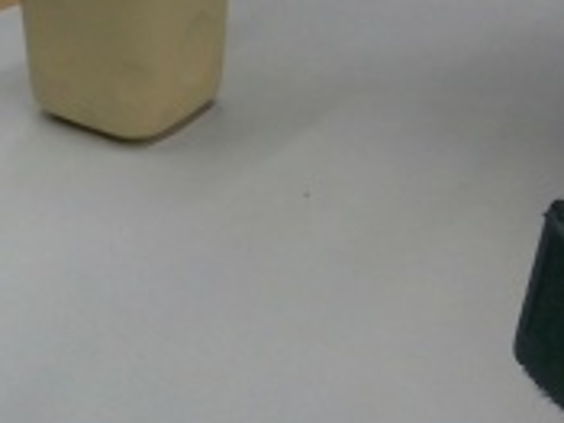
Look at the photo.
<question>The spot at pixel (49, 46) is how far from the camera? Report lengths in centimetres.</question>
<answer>about 31.8 cm</answer>
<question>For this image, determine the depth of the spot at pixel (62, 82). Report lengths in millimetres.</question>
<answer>about 326 mm</answer>
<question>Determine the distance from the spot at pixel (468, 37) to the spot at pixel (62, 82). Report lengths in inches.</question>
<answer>about 11.2 in</answer>
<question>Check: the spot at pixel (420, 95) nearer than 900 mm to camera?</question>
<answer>yes</answer>
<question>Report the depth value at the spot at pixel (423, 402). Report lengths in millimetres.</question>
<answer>about 223 mm</answer>
